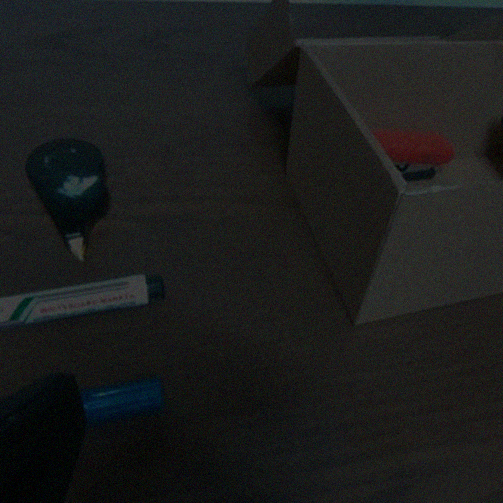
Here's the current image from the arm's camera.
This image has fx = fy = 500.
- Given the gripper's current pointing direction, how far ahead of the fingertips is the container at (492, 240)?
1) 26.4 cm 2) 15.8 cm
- 2
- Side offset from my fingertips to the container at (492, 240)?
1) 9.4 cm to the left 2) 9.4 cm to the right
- 2
